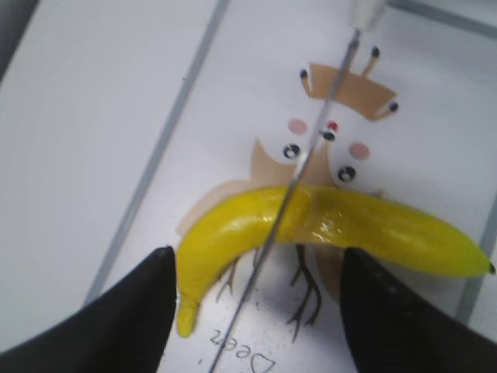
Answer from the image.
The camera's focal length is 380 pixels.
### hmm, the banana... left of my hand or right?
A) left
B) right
B)

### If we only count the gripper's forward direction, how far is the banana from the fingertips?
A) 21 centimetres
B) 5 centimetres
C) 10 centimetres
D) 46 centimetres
C)

